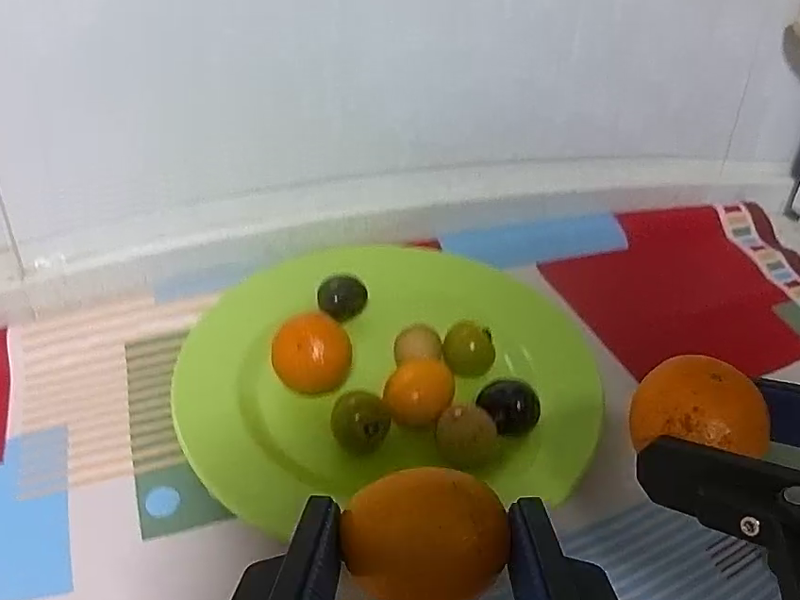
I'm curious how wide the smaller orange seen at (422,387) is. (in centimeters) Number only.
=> 3
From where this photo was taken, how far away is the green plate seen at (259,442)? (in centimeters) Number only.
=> 26
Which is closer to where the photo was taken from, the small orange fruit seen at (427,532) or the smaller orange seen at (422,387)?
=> small orange fruit
